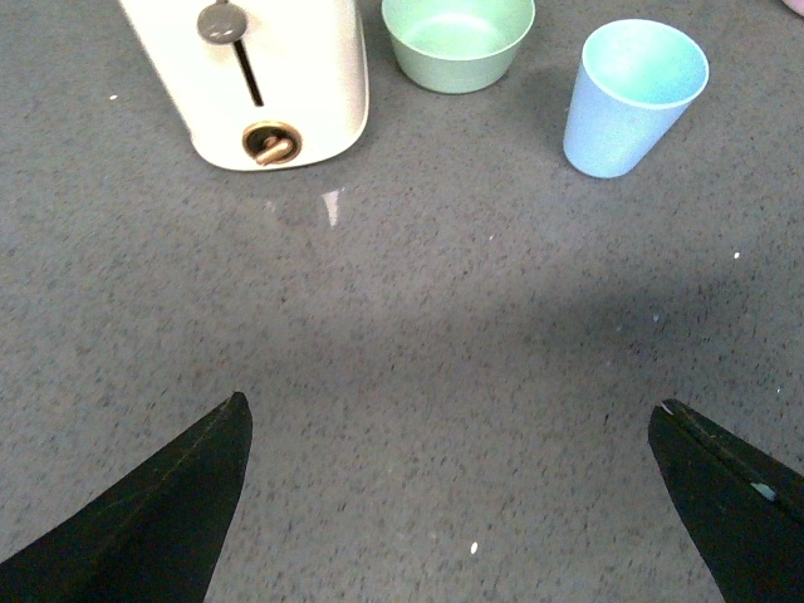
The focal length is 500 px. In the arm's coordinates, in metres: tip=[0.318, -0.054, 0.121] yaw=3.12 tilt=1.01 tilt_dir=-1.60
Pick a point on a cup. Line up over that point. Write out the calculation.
Cup: pixel (643, 69)
Where the gripper would land: (408, 515)
Gap right in the picture ≈ 0.157 m
Gap up in the picture ≈ 0.276 m
Picture right, in the arm's axes = (cos(yaw), sin(yaw)) = (cos(3.12), sin(3.12)) = (-1.000, 0.022)
Picture up, in the arm's axes = (-sin(yaw), cos(yaw)) = (-0.022, -1.000)
Move = gap right × picture right + gap up × picture up = 0.157 × (-1.000, 0.022) + 0.276 × (-0.022, -1.000) = (-0.163, -0.273) m
Goal = tip + move = (0.318, -0.054) + (-0.163, -0.273) = (0.155, -0.327) m
Distance to move = √((-0.163)² + (-0.273)²) = 0.318 m
Lined up before the move (within 0.02 m)? 0.318 ≥ 0.02, so no
